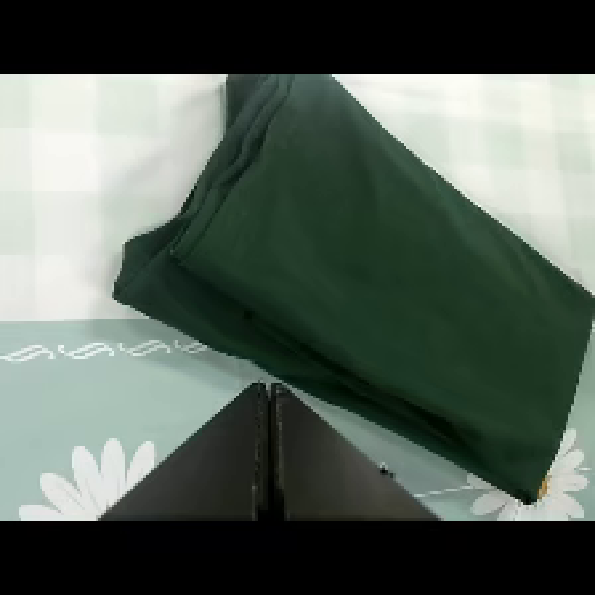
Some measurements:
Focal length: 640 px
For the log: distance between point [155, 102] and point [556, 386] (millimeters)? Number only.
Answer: 363
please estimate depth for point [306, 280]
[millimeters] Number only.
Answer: 410
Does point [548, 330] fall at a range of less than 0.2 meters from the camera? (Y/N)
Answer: N
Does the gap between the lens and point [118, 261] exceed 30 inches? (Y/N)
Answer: N
